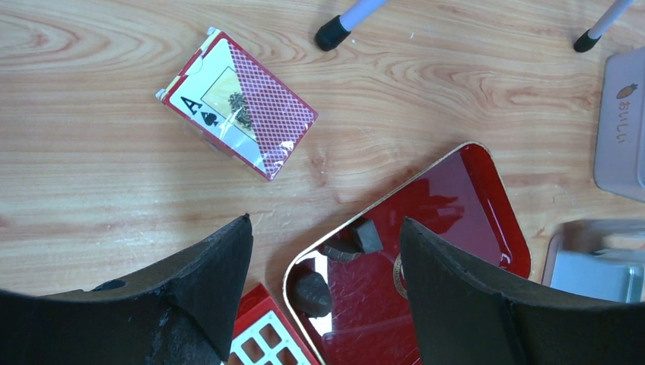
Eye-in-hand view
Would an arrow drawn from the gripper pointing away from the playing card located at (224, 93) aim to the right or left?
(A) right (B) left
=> (A)
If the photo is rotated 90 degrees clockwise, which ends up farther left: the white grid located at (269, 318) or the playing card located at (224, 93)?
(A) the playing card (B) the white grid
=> (B)
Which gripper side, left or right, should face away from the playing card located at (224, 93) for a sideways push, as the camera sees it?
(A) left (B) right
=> (B)
